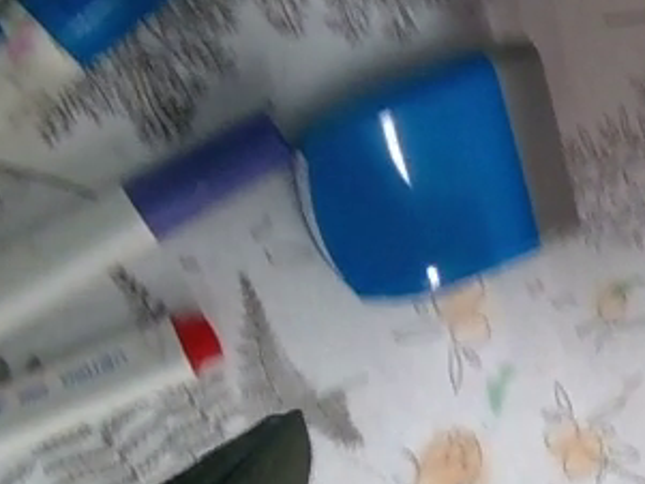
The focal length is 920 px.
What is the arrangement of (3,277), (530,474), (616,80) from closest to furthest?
1. (3,277)
2. (616,80)
3. (530,474)

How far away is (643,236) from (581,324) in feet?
0.089

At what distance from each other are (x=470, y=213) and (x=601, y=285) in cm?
5.7

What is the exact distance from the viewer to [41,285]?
183mm

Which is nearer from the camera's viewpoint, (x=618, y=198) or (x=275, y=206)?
(x=275, y=206)

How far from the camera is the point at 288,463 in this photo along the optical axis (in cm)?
13.7

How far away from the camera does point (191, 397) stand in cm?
20.1

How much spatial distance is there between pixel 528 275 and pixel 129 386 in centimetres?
9.3

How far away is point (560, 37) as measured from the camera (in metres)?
0.204

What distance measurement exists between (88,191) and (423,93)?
66 millimetres

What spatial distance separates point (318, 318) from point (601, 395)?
8.1cm

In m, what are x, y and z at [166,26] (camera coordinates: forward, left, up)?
(0.183, 0.027, 0.039)

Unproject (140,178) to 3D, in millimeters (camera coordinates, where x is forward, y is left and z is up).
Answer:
(184, 33, 11)

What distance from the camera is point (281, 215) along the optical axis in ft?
0.646

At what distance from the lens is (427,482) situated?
22.2 cm

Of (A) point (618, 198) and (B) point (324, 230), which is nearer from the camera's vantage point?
(B) point (324, 230)

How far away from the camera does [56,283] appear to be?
184 millimetres

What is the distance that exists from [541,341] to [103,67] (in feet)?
0.376

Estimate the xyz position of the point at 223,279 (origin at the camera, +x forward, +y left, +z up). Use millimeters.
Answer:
(197, 19, -8)

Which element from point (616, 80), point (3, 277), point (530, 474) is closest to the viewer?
point (3, 277)

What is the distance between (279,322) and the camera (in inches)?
7.97

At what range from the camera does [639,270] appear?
0.737ft
